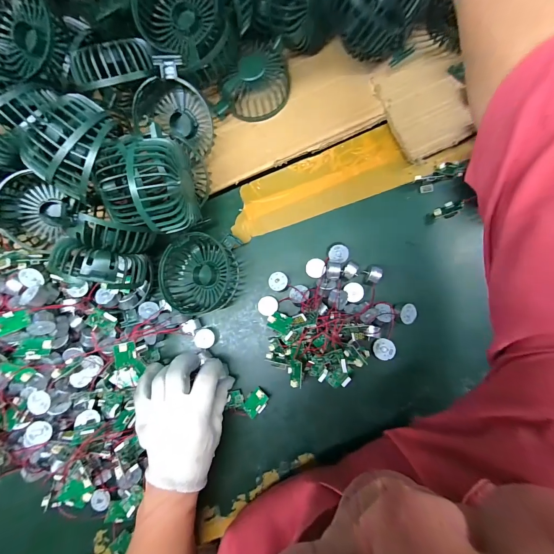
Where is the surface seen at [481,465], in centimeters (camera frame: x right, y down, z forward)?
(11.6, 10.7, 16.2)

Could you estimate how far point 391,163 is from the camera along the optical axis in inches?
14.14

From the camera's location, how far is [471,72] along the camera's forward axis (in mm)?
229

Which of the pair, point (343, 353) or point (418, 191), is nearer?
point (343, 353)

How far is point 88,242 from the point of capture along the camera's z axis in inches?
10.61

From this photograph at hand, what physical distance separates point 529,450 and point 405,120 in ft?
1.140

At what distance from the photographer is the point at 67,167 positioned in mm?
251

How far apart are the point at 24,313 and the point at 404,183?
442mm

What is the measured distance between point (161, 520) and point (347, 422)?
8.33 inches

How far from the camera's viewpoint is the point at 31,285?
306 millimetres

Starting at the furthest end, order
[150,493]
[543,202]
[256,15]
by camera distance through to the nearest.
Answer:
[256,15] → [150,493] → [543,202]

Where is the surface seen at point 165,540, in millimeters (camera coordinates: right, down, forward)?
(-109, 257, 280)

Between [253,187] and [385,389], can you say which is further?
[253,187]

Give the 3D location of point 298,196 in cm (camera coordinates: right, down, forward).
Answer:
(2.8, -10.3, 36.9)

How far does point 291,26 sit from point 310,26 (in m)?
0.023

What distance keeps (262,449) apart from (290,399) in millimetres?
65

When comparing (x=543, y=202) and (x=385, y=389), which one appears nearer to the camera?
(x=543, y=202)

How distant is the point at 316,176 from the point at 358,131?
7.2 centimetres

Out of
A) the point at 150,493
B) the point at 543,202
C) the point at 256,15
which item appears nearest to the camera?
the point at 543,202

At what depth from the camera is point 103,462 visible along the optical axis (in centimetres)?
32.1

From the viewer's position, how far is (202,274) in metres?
0.340

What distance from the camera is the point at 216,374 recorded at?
0.304 meters

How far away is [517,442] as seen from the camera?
0.475 feet
